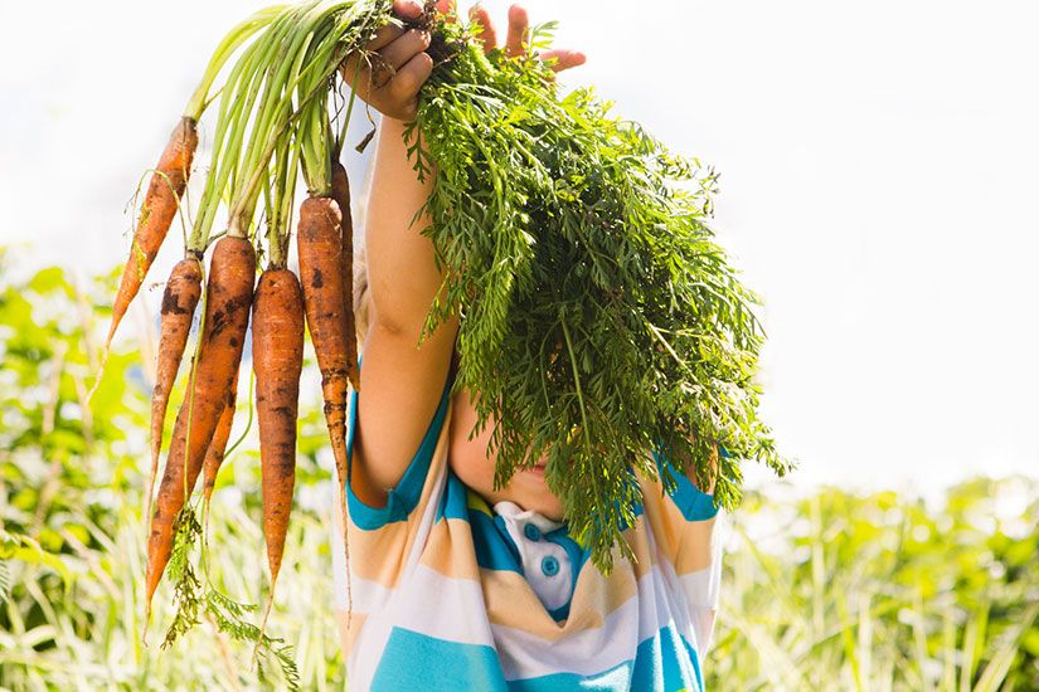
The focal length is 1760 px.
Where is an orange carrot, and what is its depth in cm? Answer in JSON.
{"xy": [326, 334], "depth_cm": 87.4}
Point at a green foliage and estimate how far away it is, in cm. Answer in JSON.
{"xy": [586, 288], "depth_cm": 85.3}
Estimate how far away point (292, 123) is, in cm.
84.9
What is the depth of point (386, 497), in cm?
94.8
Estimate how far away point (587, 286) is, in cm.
85.5
